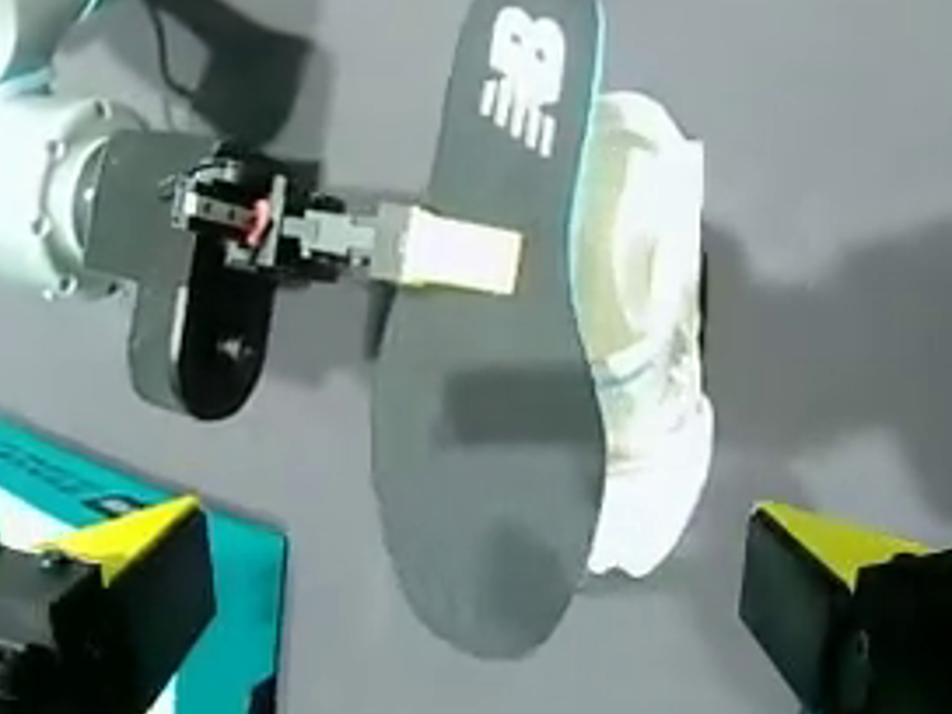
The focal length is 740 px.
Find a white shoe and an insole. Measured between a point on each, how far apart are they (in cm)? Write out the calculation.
White shoe: pixel (642, 358), depth ≈ 31.6 cm
Insole: pixel (484, 400), depth ≈ 26.2 cm
Difference in the image plane ≈ 6.7 cm
Depth difference = 31.6 - 26.2 = 5.4 cm
Distance = sqrt(difference in the image plane^2 + depth difference^2) = sqrt(6.7^2 + 5.4^2) = 8.6 cm
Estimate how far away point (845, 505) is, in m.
0.43
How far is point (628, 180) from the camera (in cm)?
47.5
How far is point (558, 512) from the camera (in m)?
0.25
